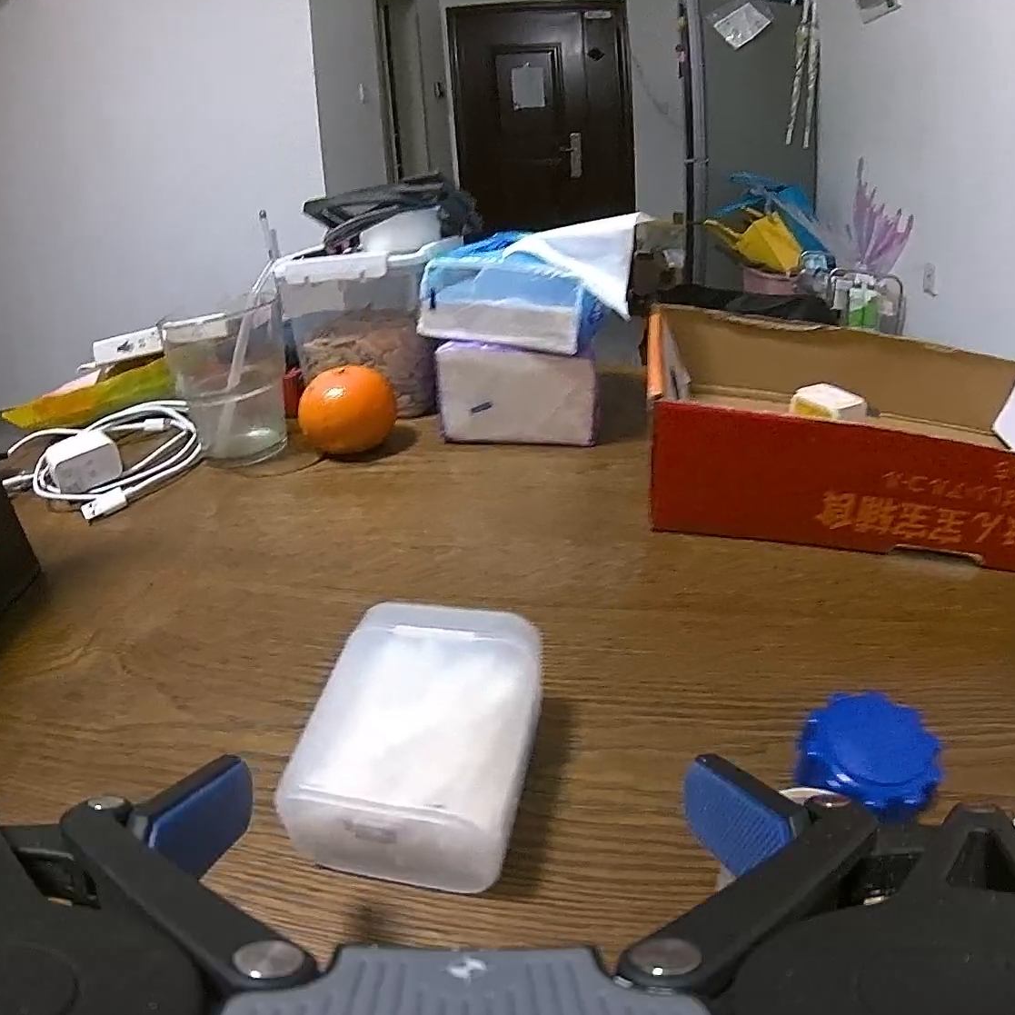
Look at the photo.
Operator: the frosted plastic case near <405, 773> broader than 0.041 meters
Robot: yes
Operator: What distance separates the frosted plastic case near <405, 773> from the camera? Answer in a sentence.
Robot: In this image, the depth of the frosted plastic case near <405, 773> is roughly 0.174 meters.
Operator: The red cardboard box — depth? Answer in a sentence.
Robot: Looking through the camera, the red cardboard box is about 0.260 meters away.
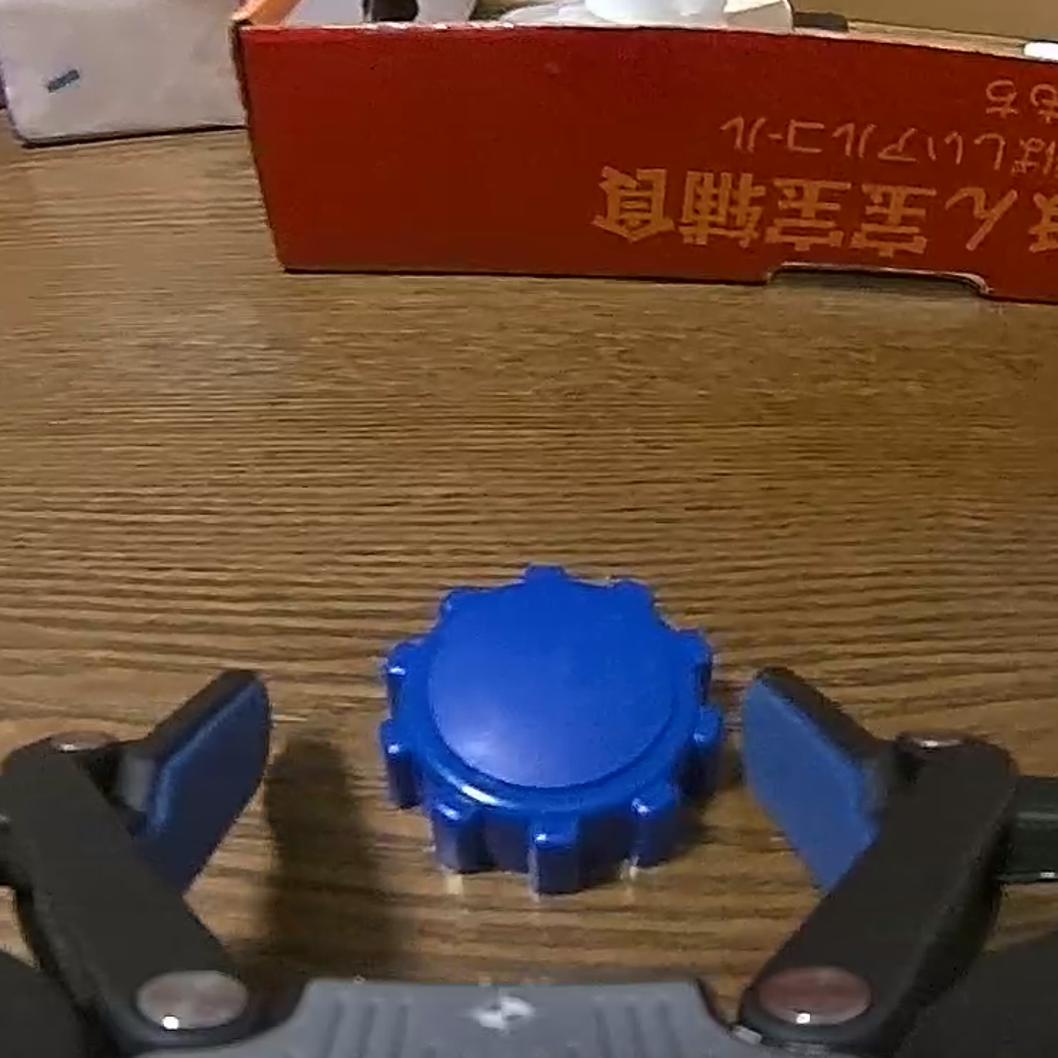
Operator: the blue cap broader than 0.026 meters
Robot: yes
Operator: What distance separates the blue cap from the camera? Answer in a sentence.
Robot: In this image, the depth of the blue cap is roughly 0.149 meters.
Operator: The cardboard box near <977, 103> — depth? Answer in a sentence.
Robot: Looking through the camera, the cardboard box near <977, 103> is about 0.224 meters away.
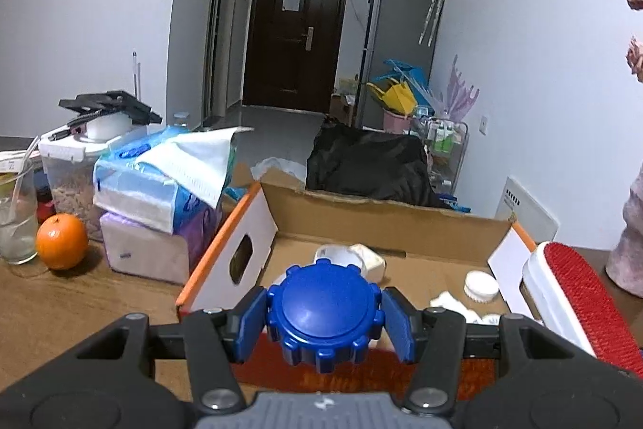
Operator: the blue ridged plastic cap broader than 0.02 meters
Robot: yes
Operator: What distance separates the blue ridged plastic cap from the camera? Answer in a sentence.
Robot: In this image, the depth of the blue ridged plastic cap is roughly 0.134 meters.
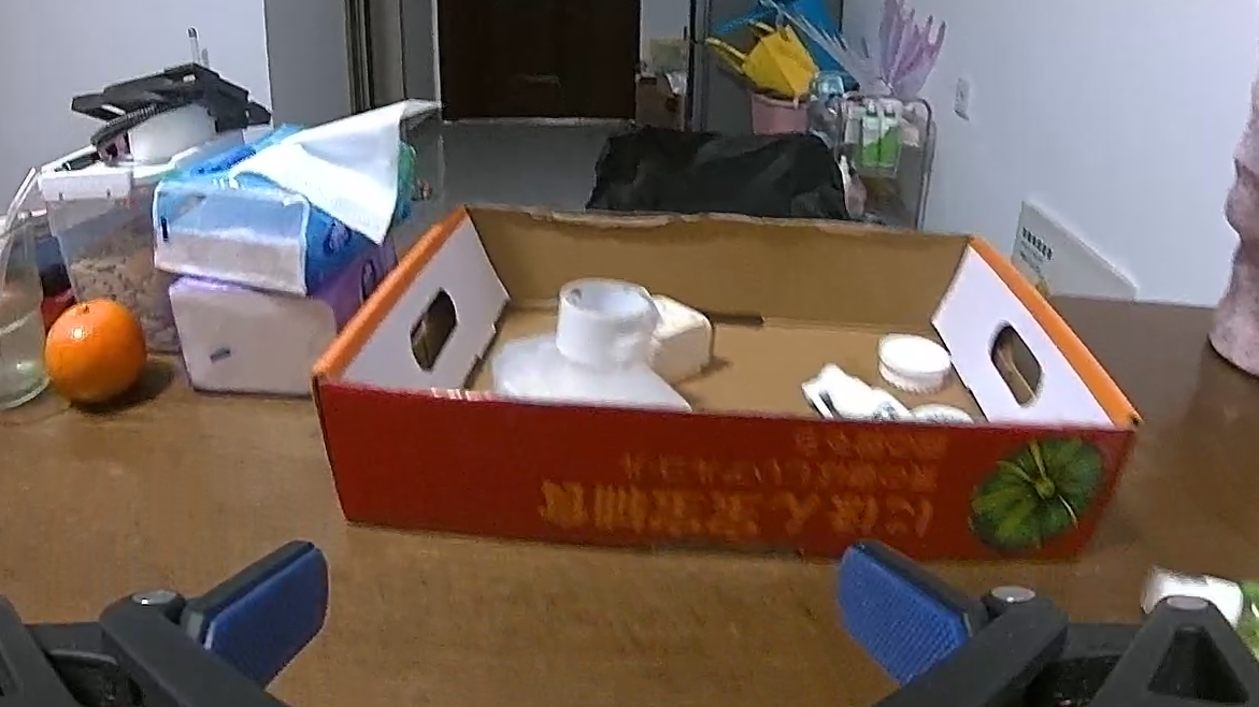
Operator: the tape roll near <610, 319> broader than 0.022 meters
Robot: yes
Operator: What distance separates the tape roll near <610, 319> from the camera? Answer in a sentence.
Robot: In this image, the depth of the tape roll near <610, 319> is roughly 0.343 meters.
